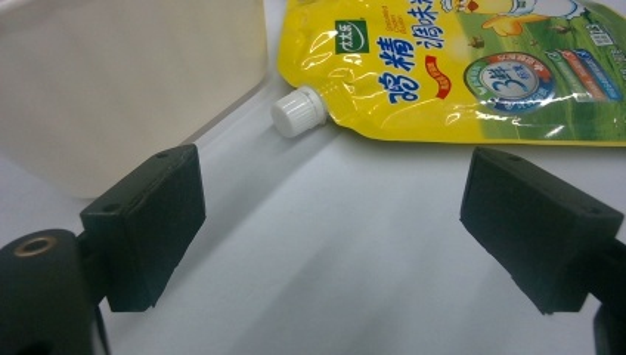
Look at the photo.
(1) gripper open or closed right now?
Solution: Open
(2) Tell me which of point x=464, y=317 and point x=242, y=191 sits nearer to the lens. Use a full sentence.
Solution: Point x=464, y=317 and point x=242, y=191 differ in depth, and the closer of them is point x=464, y=317.
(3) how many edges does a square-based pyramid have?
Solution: Eight
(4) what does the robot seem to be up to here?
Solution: Probably reaching to pick something up
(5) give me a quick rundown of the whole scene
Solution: Two dark gripper fingers are spread apart over a white surface. A yellow pouch with Chinese text and a white screw cap lies at the top right. Part of a pale, off-white container is visible at the top left.
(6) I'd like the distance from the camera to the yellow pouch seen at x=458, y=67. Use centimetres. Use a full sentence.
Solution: The camera is separated from the yellow pouch seen at x=458, y=67 by 18 cm.
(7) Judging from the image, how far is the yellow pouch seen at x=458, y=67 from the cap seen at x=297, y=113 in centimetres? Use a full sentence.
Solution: The actual distance between the yellow pouch seen at x=458, y=67 and the cap seen at x=297, y=113 is close to 9 cm.
